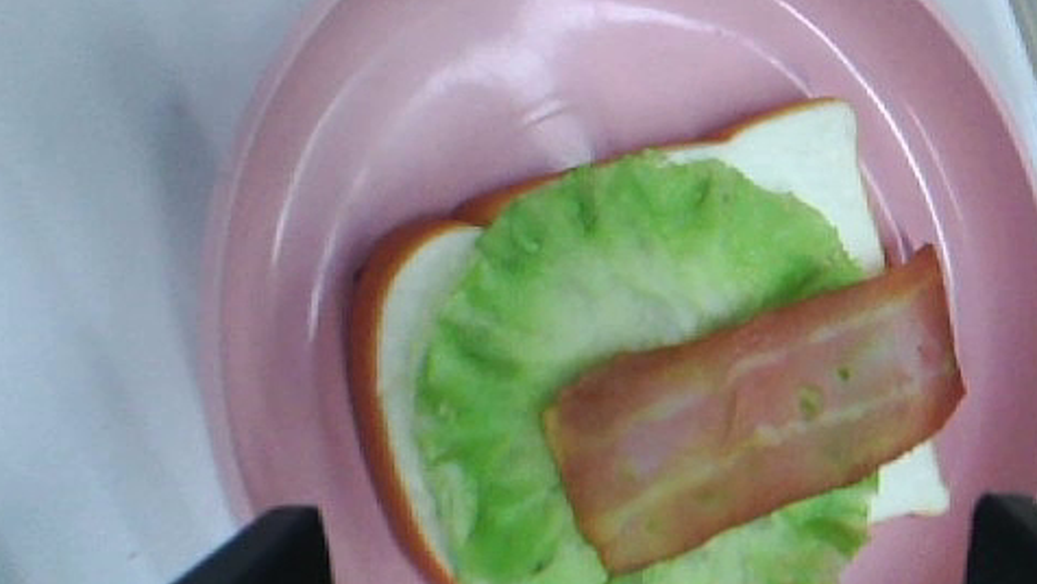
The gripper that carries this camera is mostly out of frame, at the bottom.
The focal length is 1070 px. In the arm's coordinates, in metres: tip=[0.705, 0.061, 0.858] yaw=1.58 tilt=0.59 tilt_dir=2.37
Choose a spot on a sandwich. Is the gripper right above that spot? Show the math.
Sandwich: pixel (652, 380)
Going straight down, the gripper lands at: (419, 474)
Offset right in the picture ≈ 0.047 m
Offset up in the picture ≈ 0.019 m
Picture right, in the arm's axes = (cos(yaw), sin(yaw)) = (cos(1.58), sin(1.58)) = (-0.009, 1.000)
Picture up, in the arm's axes = (-sin(yaw), cos(yaw)) = (-1.000, -0.009)
Move = offset right · picture right + offset up · picture up = 0.047 · (-0.009, 1.000) + 0.019 · (-1.000, -0.009) = (-0.019, 0.047) m
Target = tip + move = (0.705, 0.061) + (-0.019, 0.047) = (0.686, 0.108) m
Distance to move = √((-0.019)² + 0.047²) = 0.051 m
Lined up (within 0.02 m)? 0.051 ≥ 0.02, so no
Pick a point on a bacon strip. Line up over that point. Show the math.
Bacon strip: pixel (685, 441)
Going straight down, the gripper lands at: (419, 474)
Offset right in the picture ≈ 0.054 m
Offset up in the picture ≈ 0.006 m
Picture right, in the arm's axes = (cos(yaw), sin(yaw)) = (cos(1.58), sin(1.58)) = (-0.009, 1.000)
Picture up, in the arm's axes = (-sin(yaw), cos(yaw)) = (-1.000, -0.009)
Move = offset right · picture right + offset up · picture up = 0.054 · (-0.009, 1.000) + 0.006 · (-1.000, -0.009) = (-0.006, 0.054) m
Target = tip + move = (0.705, 0.061) + (-0.006, 0.054) = (0.699, 0.115) m
Distance to move = √((-0.006)² + 0.054²) = 0.054 m
Lined up already (within 0.02 m)? 0.054 ≥ 0.02, so no
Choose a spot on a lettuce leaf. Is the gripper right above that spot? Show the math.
Lettuce leaf: pixel (637, 253)
Going straight down, the gripper lands at: (419, 474)
Offset right in the picture ≈ 0.046 m
Offset up in the picture ≈ 0.045 m
Picture right, in the arm's axes = (cos(yaw), sin(yaw)) = (cos(1.58), sin(1.58)) = (-0.009, 1.000)
Picture up, in the arm's axes = (-sin(yaw), cos(yaw)) = (-1.000, -0.009)
Move = offset right · picture right + offset up · picture up = 0.046 · (-0.009, 1.000) + 0.045 · (-1.000, -0.009) = (-0.045, 0.046) m
Target = tip + move = (0.705, 0.061) + (-0.045, 0.046) = (0.660, 0.107) m
Distance to move = √((-0.045)² + 0.046²) = 0.064 m
Lined up (within 0.02 m)? 0.064 ≥ 0.02, so no
